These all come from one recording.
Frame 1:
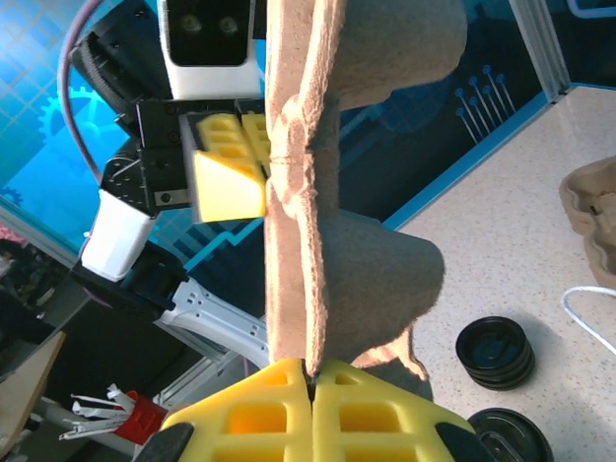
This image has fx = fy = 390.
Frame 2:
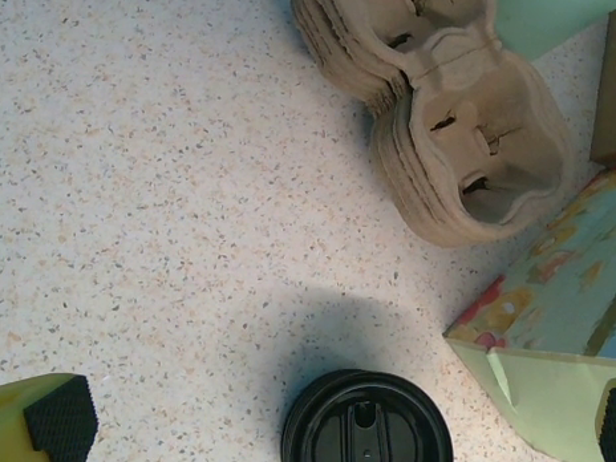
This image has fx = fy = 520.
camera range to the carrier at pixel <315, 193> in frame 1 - 9.0 cm
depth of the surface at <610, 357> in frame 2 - 22.6 cm
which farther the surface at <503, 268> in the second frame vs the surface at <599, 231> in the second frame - the surface at <503, 268> in the second frame
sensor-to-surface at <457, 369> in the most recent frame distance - 37.3 cm
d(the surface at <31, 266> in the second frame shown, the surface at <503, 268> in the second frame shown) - 32.4 cm
